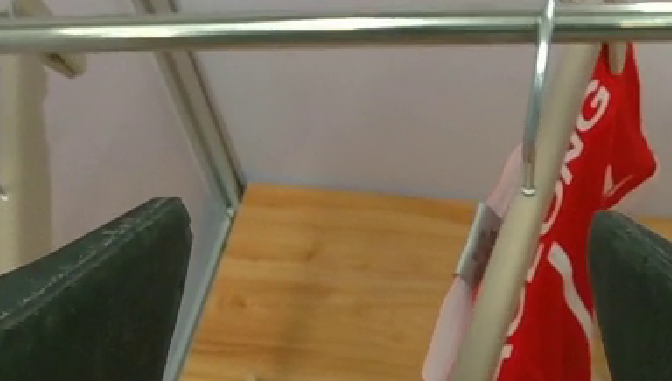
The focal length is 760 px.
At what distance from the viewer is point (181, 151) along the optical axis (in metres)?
0.768

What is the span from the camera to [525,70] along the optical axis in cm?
65.7

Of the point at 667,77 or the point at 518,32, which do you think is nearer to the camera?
the point at 518,32

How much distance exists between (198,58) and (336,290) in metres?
0.270

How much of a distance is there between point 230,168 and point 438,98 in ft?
0.855

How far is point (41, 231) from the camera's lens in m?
0.271

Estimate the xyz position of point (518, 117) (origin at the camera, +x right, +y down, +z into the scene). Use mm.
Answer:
(175, -69, 708)

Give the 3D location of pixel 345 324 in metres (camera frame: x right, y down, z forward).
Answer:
(0.011, 0.130, 0.757)

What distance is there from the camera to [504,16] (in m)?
0.173

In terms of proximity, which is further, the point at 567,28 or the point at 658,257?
the point at 567,28

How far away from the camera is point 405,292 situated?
767mm

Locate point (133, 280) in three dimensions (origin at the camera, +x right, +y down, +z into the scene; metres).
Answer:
(-0.033, 0.014, 0.128)

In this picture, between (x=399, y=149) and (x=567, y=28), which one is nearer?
(x=567, y=28)

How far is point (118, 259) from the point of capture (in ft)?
0.395

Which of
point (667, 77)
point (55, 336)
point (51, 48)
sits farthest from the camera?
point (667, 77)

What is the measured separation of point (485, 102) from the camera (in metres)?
0.701

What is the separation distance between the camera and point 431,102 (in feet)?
2.352

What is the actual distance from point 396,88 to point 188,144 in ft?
0.739

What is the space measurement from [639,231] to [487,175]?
0.671 m

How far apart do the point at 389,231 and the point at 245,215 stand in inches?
6.41

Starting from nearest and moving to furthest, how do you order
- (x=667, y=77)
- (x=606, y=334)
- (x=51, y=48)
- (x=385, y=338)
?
(x=606, y=334)
(x=51, y=48)
(x=667, y=77)
(x=385, y=338)

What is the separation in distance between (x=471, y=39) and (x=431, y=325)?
23.36 inches

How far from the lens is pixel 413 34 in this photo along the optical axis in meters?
0.178
